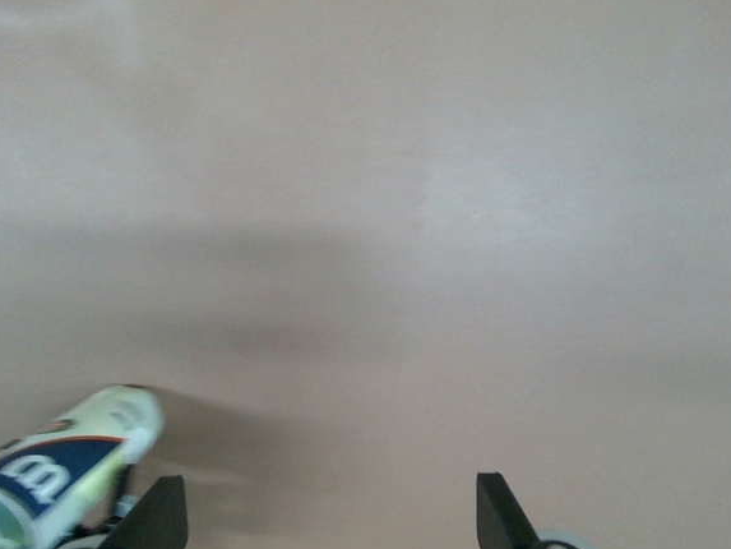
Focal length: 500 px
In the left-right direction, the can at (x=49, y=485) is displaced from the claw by 20.4 cm to the left.
